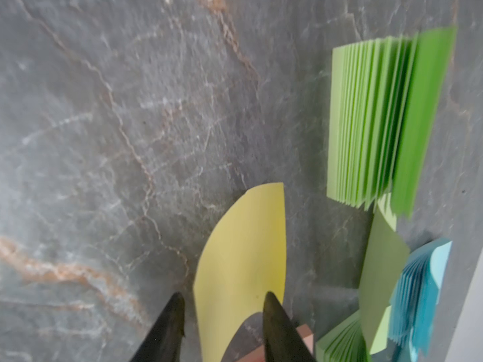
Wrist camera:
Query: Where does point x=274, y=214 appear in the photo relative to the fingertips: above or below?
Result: above
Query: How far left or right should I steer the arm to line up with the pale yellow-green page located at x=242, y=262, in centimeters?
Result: 1.0 centimeters to the right
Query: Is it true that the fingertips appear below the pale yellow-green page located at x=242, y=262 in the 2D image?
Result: yes
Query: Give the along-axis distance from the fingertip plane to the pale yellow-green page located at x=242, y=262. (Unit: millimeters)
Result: approximately 25 millimeters
